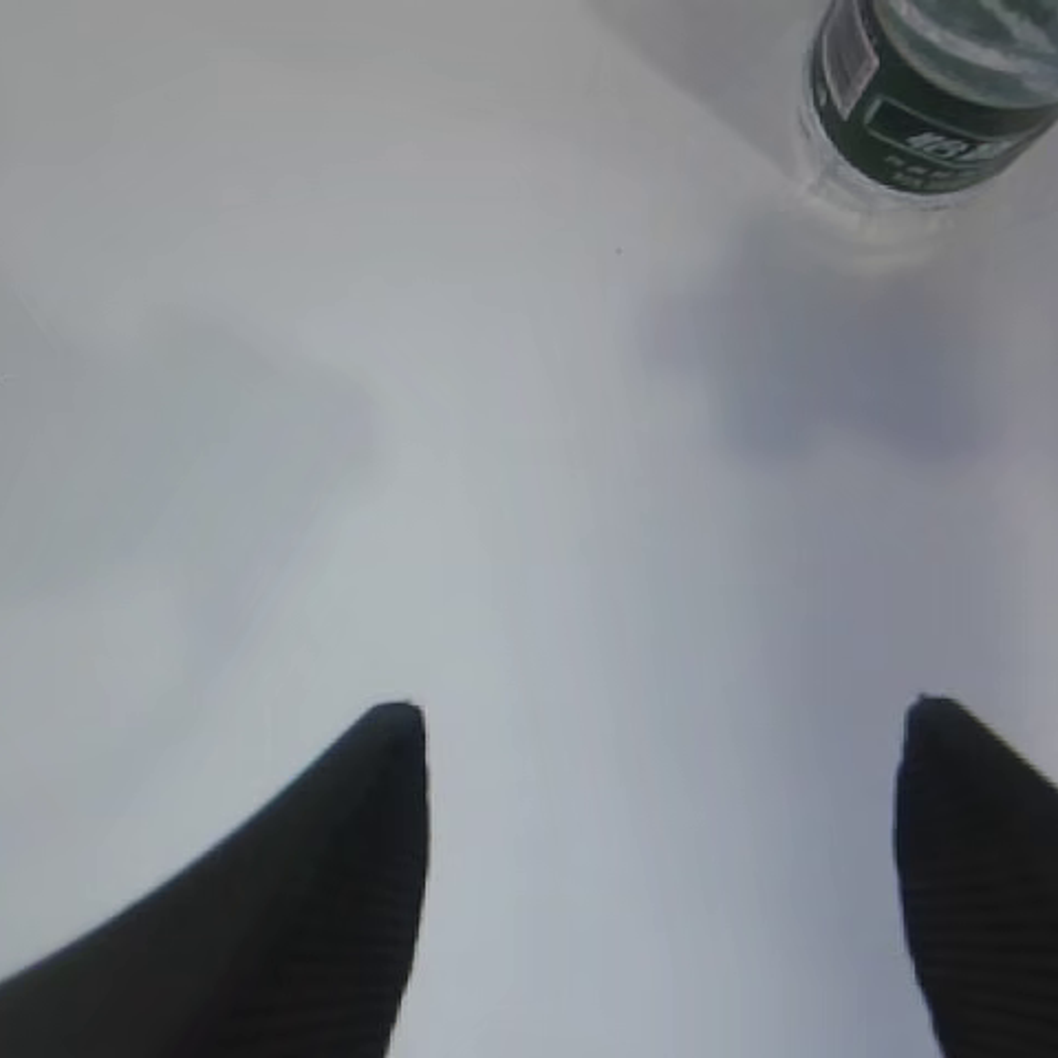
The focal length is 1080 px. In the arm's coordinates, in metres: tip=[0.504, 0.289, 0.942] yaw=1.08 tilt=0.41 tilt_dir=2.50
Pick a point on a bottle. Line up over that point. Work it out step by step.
Bottle: pixel (929, 93)
Going straight down, the gripper lands at: (612, 643)
Error right in the picture ≈ 0.056 m
Error up in the picture ≈ 0.113 m
Picture right, in the arm's axes = (cos(yaw), sin(yaw)) = (cos(1.08), sin(1.08)) = (0.471, 0.882)
Picture up, in the arm's axes = (-sin(yaw), cos(yaw)) = (-0.882, 0.471)
Move = error right × picture right + error up × picture up = 0.056 × (0.471, 0.882) + 0.113 × (-0.882, 0.471) = (-0.073, 0.103) m
Target = tip + move = (0.504, 0.289) + (-0.073, 0.103) = (0.431, 0.392) m
Length of the move = √((-0.073)² + 0.103²) = 0.126 m
Already lined up (within 0.02 m)? 0.126 ≥ 0.02, so no
